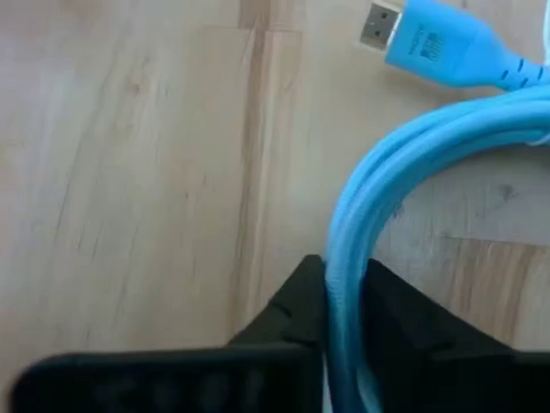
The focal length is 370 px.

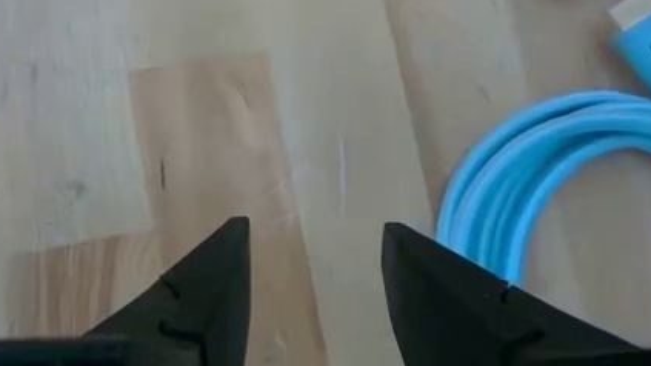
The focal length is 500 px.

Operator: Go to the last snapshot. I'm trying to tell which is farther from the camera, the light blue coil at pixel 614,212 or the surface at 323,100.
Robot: That would be the light blue coil at pixel 614,212.
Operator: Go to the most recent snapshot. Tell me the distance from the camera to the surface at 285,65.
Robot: Roughly 0.157 metres.
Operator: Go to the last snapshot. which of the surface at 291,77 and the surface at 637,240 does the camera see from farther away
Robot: The surface at 637,240 is further away.
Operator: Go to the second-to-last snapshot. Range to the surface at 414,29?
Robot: Roughly 0.097 metres from the viewpoint.
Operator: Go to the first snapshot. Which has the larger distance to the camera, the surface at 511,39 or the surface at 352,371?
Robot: The surface at 511,39 is further.
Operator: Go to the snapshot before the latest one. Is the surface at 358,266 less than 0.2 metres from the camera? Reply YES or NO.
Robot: YES
